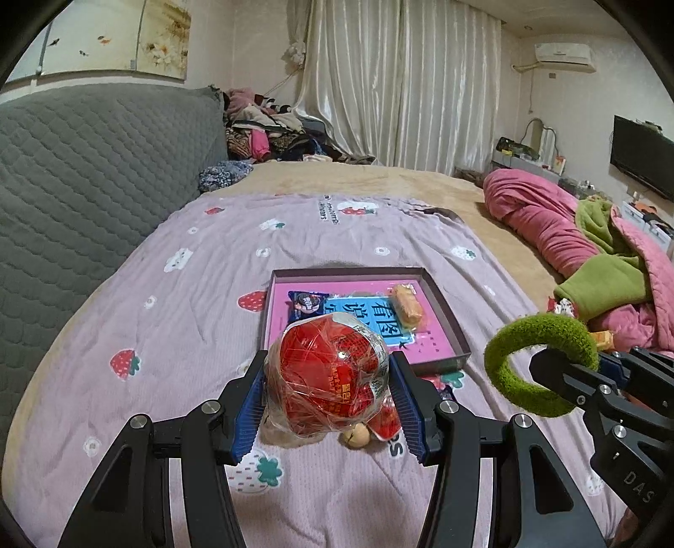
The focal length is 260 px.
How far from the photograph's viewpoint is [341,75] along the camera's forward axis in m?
1.871

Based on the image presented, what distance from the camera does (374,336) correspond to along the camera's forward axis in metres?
0.108

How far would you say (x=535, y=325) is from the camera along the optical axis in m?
0.104

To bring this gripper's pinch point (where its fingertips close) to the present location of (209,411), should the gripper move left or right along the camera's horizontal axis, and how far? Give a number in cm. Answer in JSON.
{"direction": "left", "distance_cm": 4.0}

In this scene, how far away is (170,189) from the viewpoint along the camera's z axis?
83.1 cm

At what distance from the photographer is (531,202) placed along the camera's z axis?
0.705 meters

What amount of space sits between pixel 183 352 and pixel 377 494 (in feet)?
1.074

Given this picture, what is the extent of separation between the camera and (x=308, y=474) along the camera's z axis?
0.749ft

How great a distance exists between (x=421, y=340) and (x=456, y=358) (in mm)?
71

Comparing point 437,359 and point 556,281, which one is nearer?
point 437,359

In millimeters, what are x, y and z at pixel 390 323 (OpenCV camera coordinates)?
(97, 58, 426)

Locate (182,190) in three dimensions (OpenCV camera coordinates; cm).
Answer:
(-63.9, -41.9, 92.0)

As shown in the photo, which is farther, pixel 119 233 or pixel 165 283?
pixel 119 233

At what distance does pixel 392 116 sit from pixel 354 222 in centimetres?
218.4

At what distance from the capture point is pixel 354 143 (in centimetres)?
230.3

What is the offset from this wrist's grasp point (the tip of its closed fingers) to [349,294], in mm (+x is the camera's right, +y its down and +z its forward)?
(31, -25, 352)

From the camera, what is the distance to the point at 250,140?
1.488 metres

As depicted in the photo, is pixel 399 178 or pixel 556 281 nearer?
pixel 556 281

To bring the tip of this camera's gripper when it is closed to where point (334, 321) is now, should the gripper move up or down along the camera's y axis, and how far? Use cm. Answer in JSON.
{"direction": "up", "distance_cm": 2.2}

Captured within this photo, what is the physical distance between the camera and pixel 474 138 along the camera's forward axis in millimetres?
2324

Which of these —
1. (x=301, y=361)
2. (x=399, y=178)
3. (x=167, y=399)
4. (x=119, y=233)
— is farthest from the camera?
(x=399, y=178)

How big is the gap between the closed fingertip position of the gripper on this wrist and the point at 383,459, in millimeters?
203

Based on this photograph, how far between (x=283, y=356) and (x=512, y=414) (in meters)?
0.356

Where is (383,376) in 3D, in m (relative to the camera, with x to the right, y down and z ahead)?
(0.020, 0.036, 0.100)

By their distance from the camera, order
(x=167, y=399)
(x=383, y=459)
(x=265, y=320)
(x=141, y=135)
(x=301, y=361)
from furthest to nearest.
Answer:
(x=141, y=135) > (x=265, y=320) > (x=167, y=399) > (x=383, y=459) > (x=301, y=361)

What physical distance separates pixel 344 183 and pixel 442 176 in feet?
2.442

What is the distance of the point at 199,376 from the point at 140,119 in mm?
926
